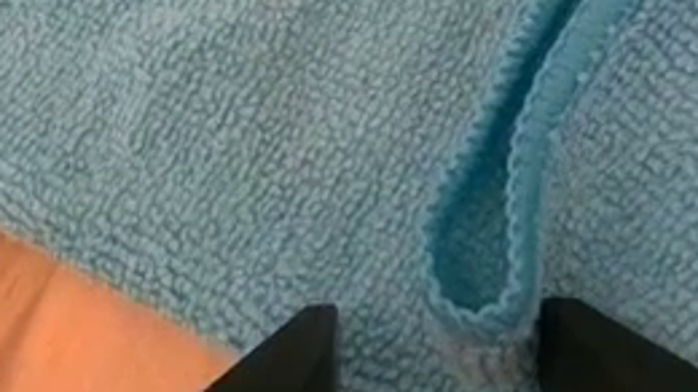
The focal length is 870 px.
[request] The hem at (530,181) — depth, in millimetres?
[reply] Estimated at 115 millimetres.
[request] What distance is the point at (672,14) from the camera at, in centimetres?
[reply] Roughly 12 centimetres from the viewpoint.
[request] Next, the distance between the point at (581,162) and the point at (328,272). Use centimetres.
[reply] The distance is about 4 centimetres.
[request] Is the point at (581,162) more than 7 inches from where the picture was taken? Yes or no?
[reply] No.
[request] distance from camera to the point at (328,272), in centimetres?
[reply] Roughly 12 centimetres.
